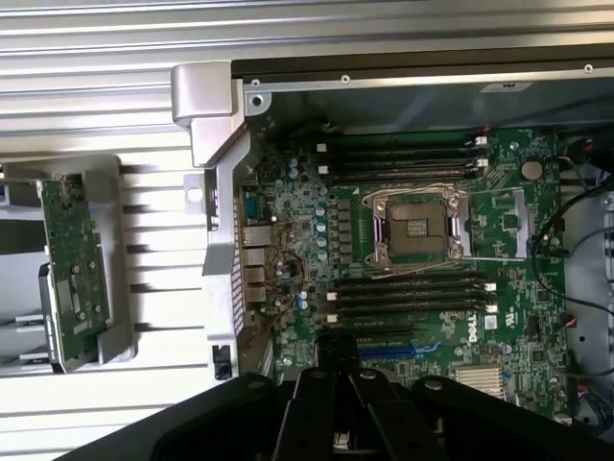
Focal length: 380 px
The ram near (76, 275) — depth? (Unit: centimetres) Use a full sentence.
The z-distance from the camera to the ram near (76, 275) is 32.0 cm.
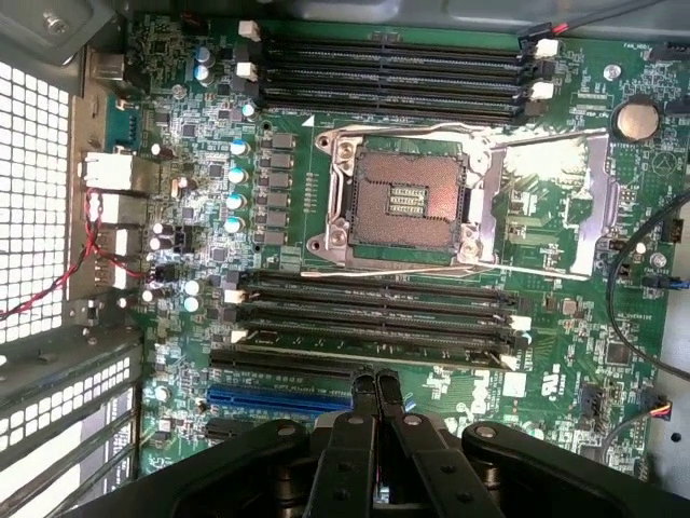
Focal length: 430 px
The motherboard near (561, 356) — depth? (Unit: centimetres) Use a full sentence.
The z-distance from the camera to the motherboard near (561, 356) is 22.8 cm.
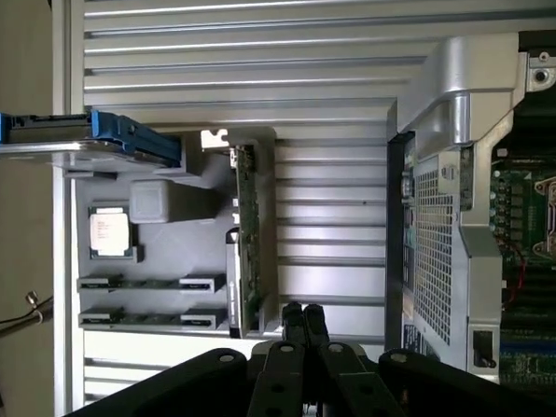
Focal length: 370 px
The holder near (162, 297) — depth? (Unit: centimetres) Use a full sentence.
The z-distance from the camera to the holder near (162, 297) is 37.7 cm.
